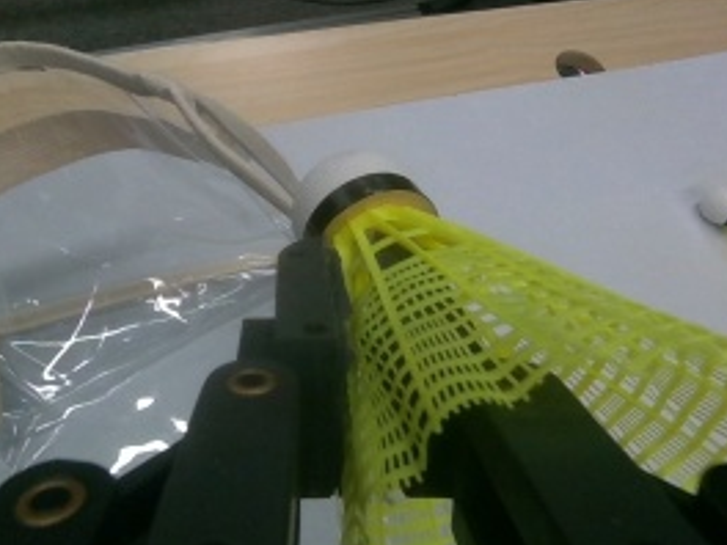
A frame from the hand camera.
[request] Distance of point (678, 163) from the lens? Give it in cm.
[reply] 50 centimeters
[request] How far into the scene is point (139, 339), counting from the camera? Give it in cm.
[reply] 32 centimeters
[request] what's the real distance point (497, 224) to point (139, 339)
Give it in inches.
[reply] 10 inches
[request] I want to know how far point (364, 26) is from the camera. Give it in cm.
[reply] 50 centimeters
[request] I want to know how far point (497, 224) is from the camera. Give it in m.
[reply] 0.42 meters
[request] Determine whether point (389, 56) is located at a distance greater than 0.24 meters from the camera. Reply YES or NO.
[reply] YES
